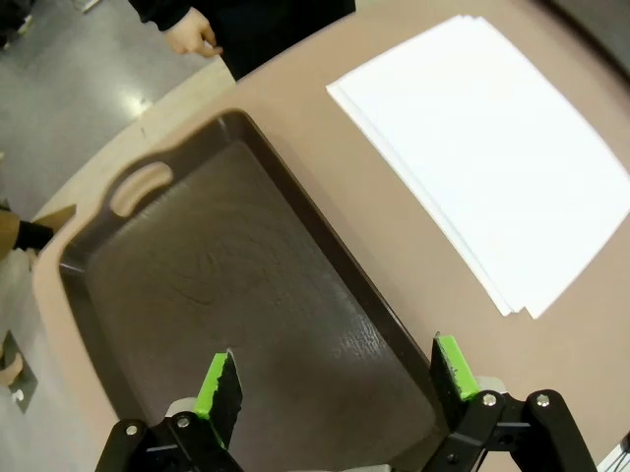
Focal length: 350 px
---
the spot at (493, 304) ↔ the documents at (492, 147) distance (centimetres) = 16
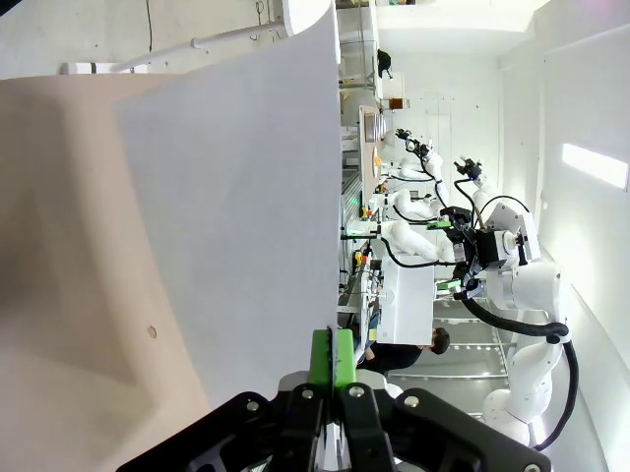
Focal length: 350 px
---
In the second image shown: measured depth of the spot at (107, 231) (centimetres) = 26
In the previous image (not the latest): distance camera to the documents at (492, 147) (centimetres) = 32
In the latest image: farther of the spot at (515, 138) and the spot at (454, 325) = spot at (454, 325)
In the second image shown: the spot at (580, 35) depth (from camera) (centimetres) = 184
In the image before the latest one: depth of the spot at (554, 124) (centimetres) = 32
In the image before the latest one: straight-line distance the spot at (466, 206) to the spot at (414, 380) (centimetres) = 17
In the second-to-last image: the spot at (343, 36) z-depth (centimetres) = 37
